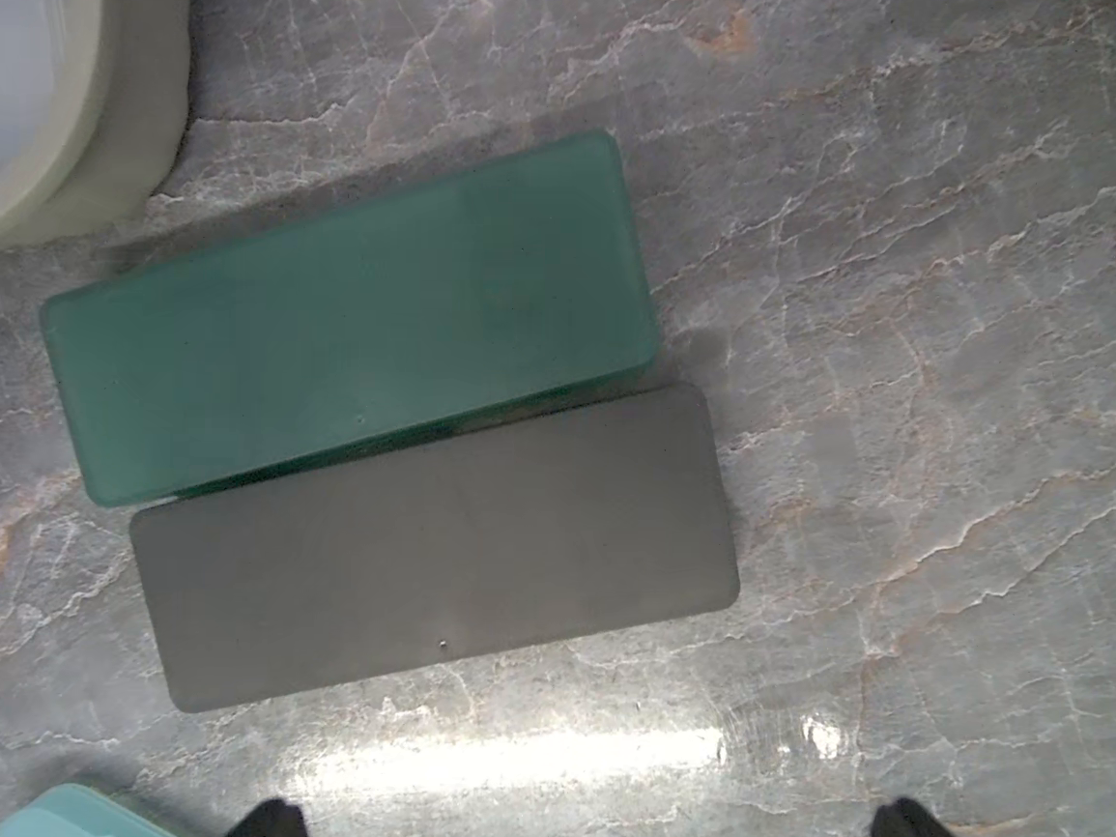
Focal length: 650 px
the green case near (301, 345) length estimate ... 188 millimeters.
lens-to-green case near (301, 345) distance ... 201 millimeters.
